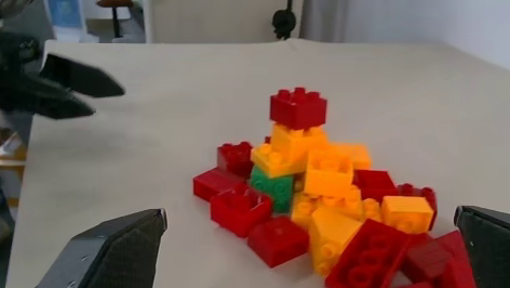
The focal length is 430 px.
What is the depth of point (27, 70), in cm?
34.8
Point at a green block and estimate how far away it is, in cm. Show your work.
Position in the image: (279, 187)
Edges: (251, 185), (292, 196)
Apparent size = √((292 − 251)² + (196 − 185)²) = 42 px
Actual size ≈ 3.1 cm
Distance = focal length × actual size / apparent size = 430 × 3.1 / 42 = 31.7 cm
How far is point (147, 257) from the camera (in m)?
0.090
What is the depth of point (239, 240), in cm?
29.4
